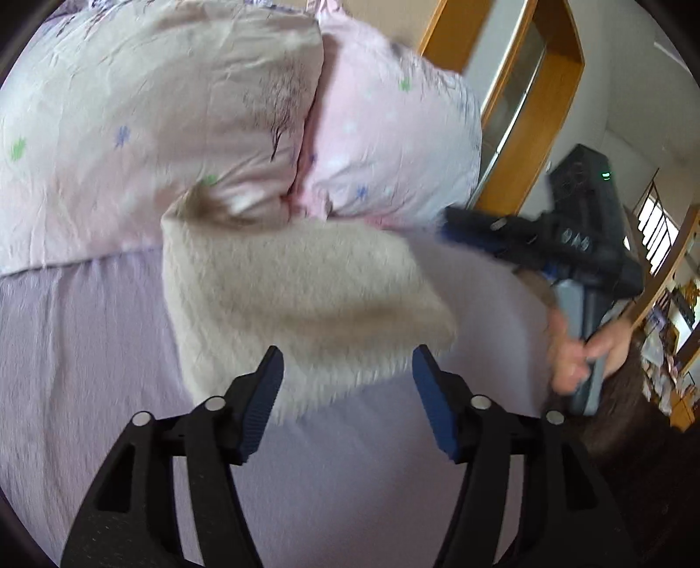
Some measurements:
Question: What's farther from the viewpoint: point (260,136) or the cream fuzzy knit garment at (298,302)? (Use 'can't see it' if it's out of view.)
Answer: point (260,136)

